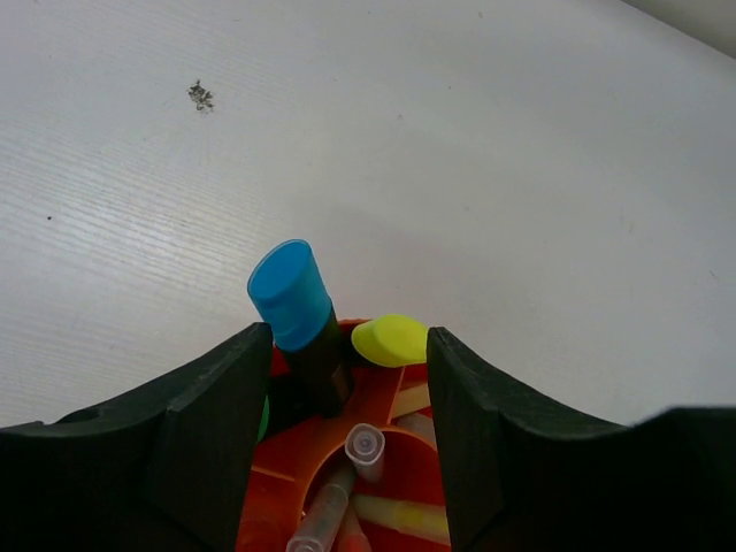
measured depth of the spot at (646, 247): 14.6 inches
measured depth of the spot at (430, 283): 12.3 inches
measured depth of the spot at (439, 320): 12.2 inches
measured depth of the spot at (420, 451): 7.0 inches
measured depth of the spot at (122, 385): 9.9 inches
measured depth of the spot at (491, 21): 14.8 inches
